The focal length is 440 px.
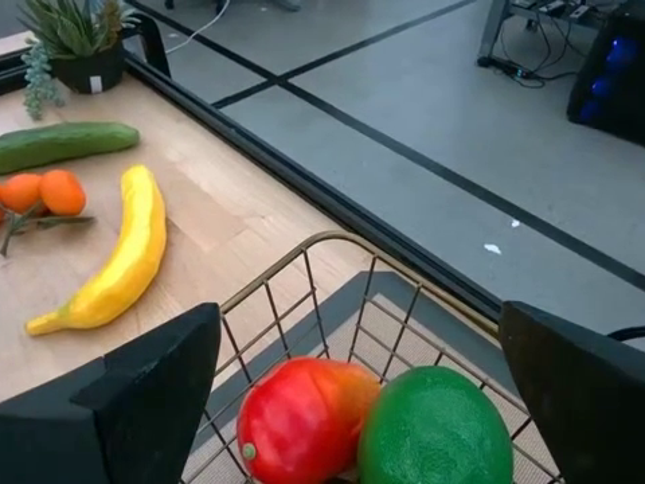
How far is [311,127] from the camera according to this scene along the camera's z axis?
201.0 centimetres

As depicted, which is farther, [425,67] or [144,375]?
[425,67]

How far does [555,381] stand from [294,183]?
369 millimetres

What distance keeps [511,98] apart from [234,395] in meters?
2.333

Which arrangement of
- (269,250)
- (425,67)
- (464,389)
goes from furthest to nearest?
(425,67), (269,250), (464,389)

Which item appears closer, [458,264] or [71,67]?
[71,67]

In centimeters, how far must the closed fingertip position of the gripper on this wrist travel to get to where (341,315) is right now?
24.0

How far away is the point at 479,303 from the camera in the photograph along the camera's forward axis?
0.338m

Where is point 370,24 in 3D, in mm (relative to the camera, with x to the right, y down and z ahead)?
(308, -1404, 2803)

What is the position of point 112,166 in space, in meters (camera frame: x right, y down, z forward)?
(-0.230, -0.083, 0.469)

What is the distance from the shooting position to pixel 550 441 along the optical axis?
88 millimetres

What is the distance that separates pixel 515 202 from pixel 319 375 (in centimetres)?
167.5

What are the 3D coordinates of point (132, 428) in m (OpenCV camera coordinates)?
(-0.029, 0.029, 0.066)

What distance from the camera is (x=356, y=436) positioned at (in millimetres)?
208

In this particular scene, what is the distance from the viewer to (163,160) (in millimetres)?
478

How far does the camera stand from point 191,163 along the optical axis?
1.557ft

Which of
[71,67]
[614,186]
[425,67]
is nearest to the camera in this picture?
[71,67]

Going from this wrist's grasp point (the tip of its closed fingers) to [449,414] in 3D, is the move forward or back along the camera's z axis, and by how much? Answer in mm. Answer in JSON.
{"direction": "forward", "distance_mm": 70}

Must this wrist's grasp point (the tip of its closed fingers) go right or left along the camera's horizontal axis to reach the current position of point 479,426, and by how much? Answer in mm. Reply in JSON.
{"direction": "right", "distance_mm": 54}

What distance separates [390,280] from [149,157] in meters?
0.300

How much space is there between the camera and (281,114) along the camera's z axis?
6.804ft

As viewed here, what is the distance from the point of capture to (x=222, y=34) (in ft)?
8.769

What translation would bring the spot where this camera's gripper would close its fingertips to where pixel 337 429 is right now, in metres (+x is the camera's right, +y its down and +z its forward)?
(-0.002, 0.069, 0.092)

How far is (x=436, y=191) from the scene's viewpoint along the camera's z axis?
1.730m

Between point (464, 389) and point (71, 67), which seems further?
point (71, 67)

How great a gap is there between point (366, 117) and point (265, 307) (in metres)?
1.855

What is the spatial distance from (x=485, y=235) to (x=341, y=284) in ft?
4.380
